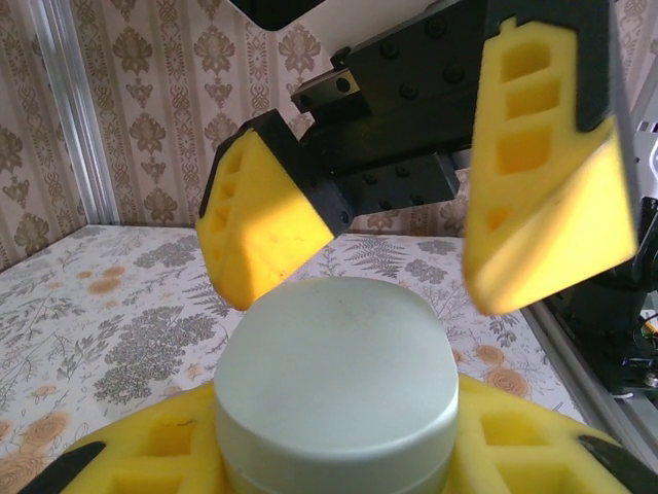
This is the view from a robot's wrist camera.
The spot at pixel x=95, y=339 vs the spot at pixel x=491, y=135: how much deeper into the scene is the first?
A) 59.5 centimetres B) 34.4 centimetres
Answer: B) 34.4 centimetres
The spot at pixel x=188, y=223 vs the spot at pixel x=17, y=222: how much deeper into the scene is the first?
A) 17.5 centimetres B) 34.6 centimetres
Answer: A) 17.5 centimetres
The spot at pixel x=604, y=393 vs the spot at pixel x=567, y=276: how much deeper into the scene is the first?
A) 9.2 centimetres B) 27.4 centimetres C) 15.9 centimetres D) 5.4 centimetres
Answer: B) 27.4 centimetres
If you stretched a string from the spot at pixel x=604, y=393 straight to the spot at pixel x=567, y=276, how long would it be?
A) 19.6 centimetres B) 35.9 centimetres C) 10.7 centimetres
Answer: B) 35.9 centimetres
